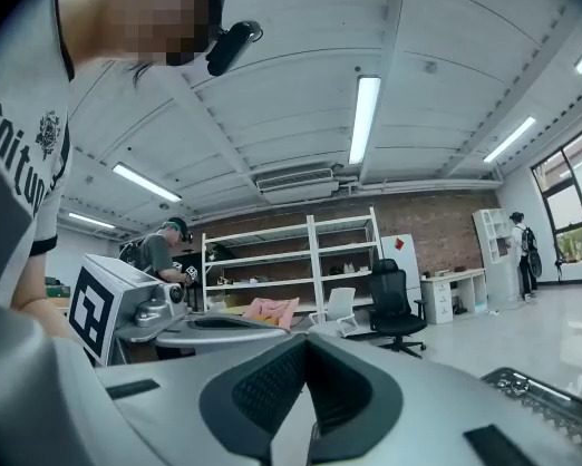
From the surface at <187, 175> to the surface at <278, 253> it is 6.5 ft.
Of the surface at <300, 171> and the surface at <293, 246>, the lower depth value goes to the surface at <300, 171>.
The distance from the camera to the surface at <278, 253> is 9.7 ft.
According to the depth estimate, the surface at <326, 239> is 9.2 ft from the camera.
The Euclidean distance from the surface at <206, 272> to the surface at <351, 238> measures 8.3 ft.
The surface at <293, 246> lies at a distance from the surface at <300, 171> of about 4.1 ft.
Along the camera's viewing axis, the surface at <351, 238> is 8.9 ft out.
